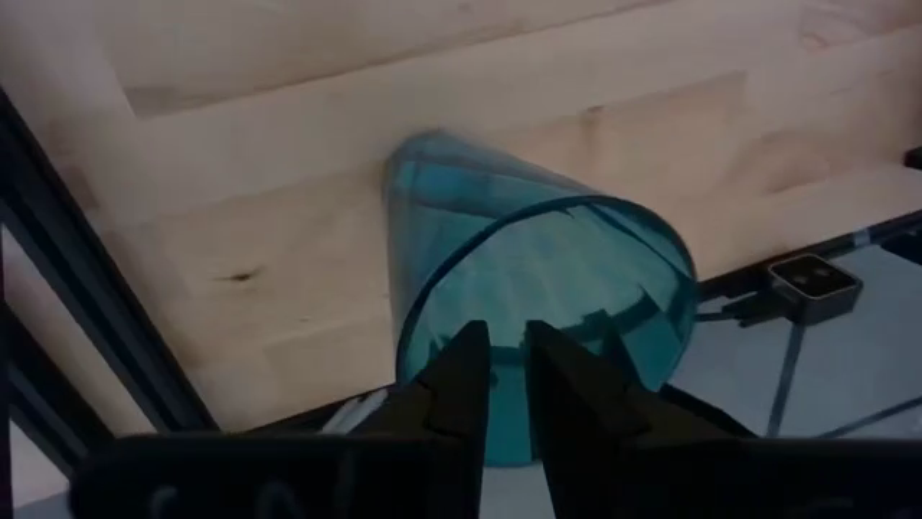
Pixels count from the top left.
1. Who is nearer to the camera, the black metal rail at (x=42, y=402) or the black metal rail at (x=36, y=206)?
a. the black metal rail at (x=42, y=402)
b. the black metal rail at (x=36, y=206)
b.
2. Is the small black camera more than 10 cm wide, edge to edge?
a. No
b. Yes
a.
